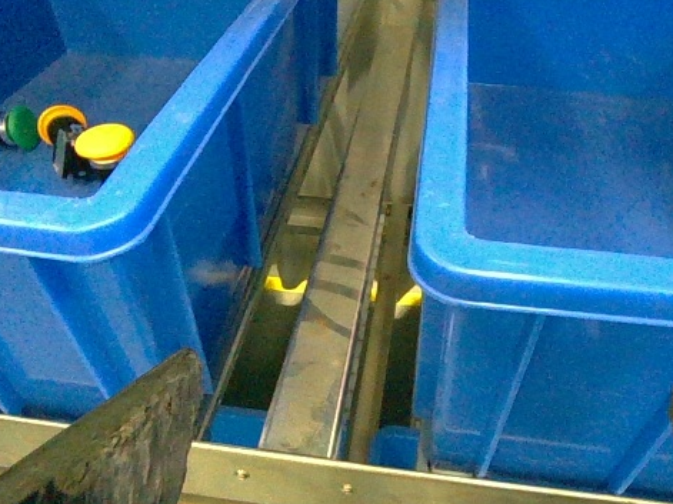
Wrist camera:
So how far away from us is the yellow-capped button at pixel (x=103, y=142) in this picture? 48 centimeters.
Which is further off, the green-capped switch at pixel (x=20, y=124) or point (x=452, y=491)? The green-capped switch at pixel (x=20, y=124).
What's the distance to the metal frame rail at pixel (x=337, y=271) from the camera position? 38 centimeters.
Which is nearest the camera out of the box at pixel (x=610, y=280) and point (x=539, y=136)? The box at pixel (x=610, y=280).
